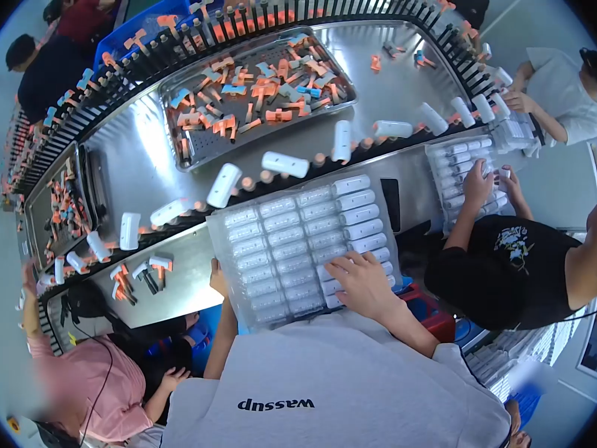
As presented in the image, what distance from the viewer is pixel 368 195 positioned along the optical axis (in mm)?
461

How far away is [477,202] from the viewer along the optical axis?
447mm

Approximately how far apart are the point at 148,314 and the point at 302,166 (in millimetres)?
709

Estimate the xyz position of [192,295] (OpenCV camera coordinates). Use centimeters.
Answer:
(-32.7, 22.1, 63.3)

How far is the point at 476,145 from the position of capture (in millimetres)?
597

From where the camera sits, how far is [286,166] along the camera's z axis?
1.240 feet

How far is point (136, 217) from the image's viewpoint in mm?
387

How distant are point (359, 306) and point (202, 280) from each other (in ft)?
1.571

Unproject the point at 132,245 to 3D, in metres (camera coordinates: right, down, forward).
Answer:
(-0.340, 0.042, 0.381)

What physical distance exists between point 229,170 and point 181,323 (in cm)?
111.5

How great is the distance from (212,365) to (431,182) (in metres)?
0.794

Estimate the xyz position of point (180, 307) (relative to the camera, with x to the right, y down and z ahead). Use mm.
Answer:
(-376, 268, 631)

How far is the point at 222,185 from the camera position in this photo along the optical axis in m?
0.370

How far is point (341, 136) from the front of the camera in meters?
0.383

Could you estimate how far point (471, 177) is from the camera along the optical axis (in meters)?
0.453

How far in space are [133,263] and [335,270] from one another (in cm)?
64.3

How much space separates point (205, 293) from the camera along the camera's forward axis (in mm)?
632

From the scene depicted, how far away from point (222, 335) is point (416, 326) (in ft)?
1.364
